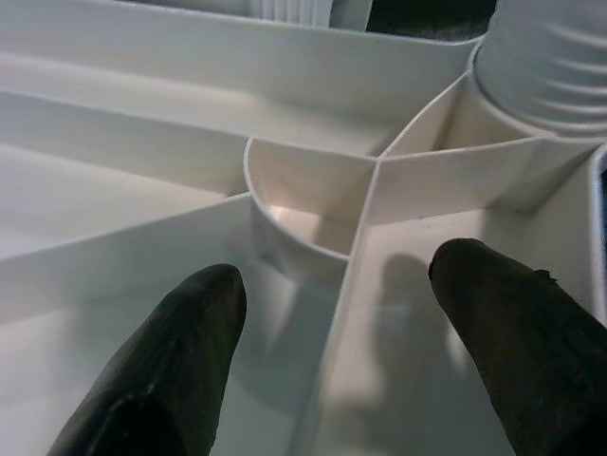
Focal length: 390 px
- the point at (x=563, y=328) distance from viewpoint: 6.1 cm
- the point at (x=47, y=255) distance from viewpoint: 12.4 cm
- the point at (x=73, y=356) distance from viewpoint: 12.7 cm
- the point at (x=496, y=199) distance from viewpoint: 12.7 cm
